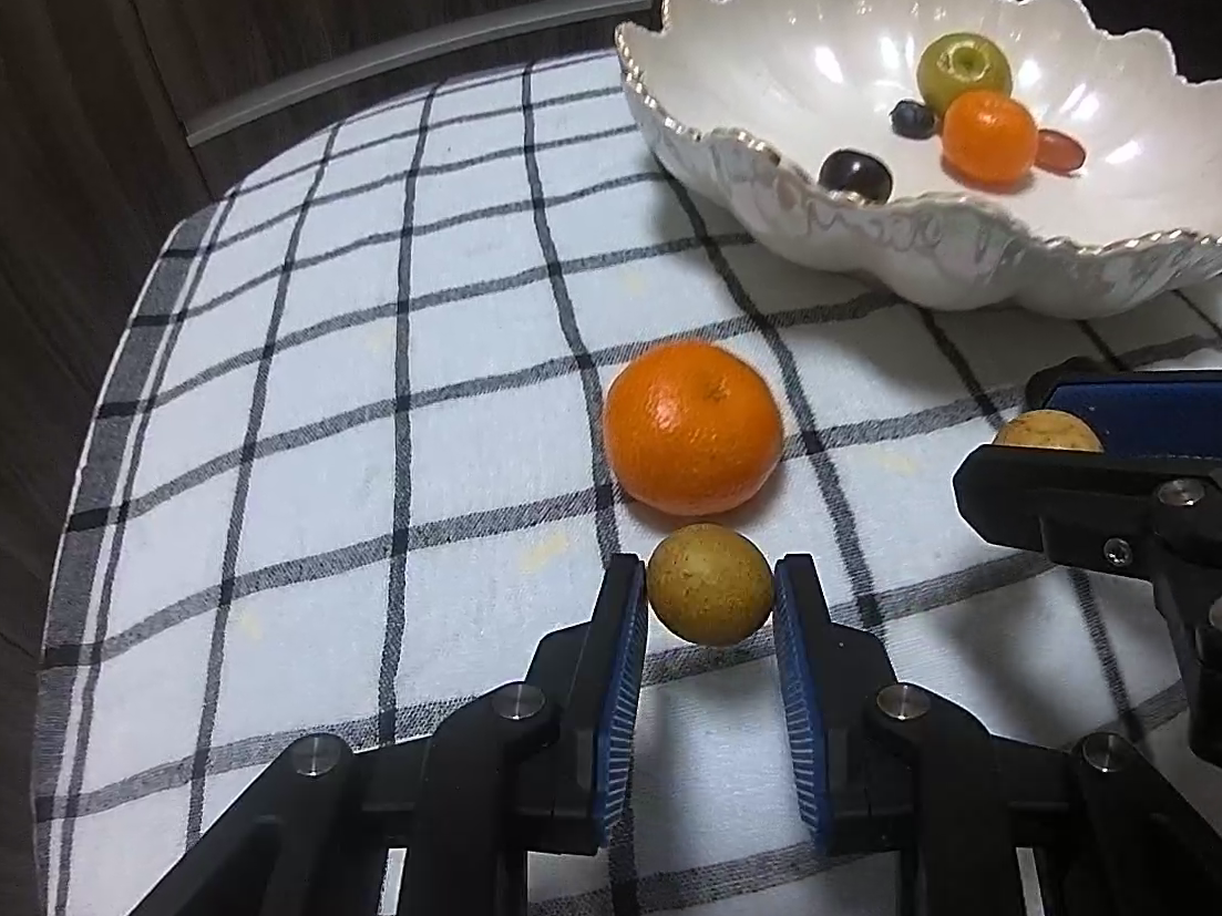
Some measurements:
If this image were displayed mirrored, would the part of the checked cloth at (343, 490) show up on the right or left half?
right
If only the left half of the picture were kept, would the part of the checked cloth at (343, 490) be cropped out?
no
